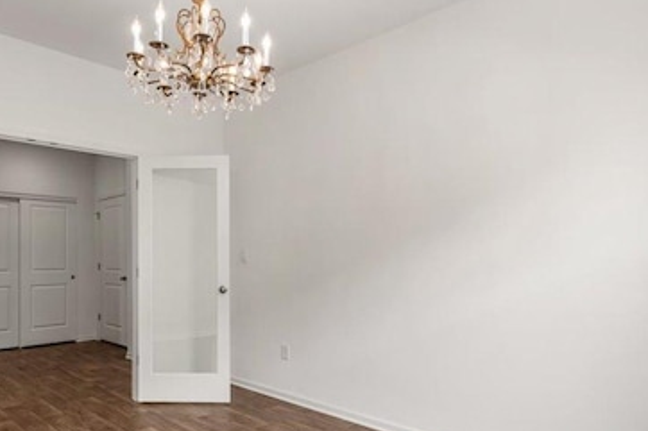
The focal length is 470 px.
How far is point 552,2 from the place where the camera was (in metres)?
2.98

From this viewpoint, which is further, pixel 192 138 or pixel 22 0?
pixel 192 138

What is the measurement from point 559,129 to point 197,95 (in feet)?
6.57

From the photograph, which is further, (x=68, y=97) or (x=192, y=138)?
(x=192, y=138)

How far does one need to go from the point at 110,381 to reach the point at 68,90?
273 centimetres

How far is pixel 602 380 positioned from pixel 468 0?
2.37 m

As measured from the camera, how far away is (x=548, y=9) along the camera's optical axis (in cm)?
299

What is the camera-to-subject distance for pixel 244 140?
4541 millimetres

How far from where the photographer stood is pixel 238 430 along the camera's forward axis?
317cm

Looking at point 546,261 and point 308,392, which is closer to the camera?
point 546,261

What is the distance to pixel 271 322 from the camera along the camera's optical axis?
4142 millimetres

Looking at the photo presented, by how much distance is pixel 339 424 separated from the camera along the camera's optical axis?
11.3 feet

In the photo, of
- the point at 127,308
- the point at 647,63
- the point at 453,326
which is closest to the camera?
the point at 647,63

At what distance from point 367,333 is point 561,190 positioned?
1.56 m

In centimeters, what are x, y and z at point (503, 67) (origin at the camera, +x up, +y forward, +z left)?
(86, 310, -102)

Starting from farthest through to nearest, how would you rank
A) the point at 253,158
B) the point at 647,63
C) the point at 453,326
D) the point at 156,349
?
the point at 253,158 > the point at 156,349 > the point at 453,326 > the point at 647,63

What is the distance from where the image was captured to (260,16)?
3.31 m

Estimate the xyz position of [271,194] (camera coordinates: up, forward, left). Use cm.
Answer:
(18, 427, 52)

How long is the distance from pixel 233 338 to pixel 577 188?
10.1 feet

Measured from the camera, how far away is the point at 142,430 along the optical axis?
9.94 ft

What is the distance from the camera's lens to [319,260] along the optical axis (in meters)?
3.87

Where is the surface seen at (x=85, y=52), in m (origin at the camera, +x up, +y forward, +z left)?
(1.29, 3.59, 1.92)

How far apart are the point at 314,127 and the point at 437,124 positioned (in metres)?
1.09
